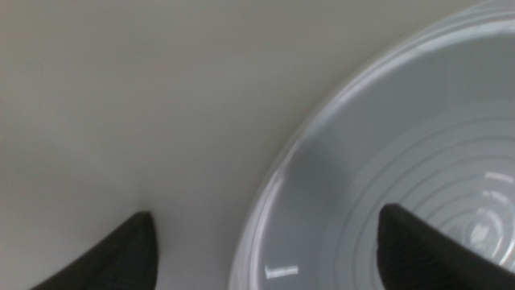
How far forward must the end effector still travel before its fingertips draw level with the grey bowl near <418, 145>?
About 2 centimeters
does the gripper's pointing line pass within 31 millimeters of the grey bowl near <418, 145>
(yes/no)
No
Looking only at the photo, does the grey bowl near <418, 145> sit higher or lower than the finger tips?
Higher
